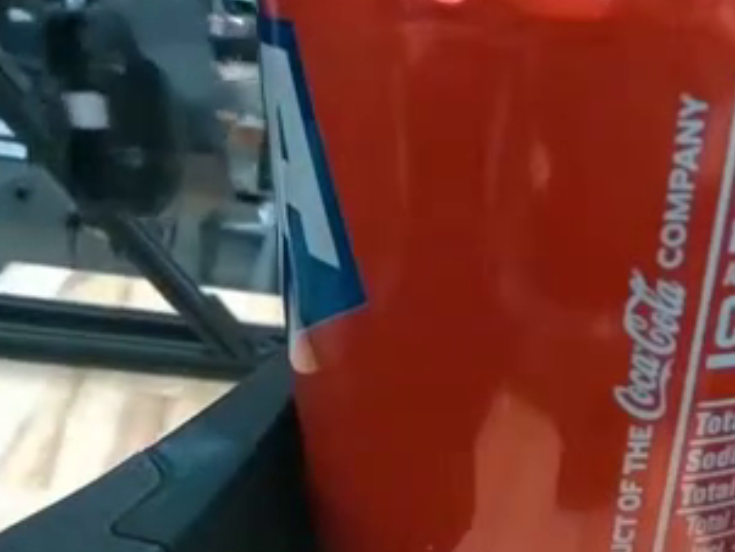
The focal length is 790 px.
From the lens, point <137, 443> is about 58.1 cm away.
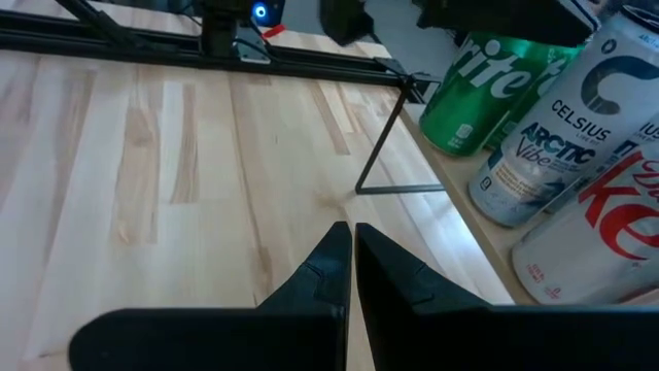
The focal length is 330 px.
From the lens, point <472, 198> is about 28.7 cm away.
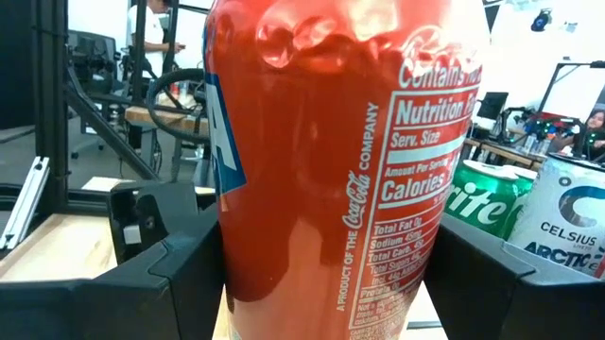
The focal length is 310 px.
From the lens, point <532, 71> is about 353.6 cm away.
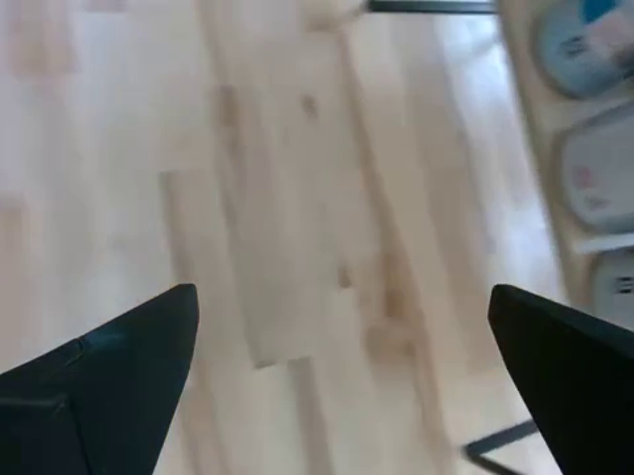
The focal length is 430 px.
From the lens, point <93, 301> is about 28.9 cm away.
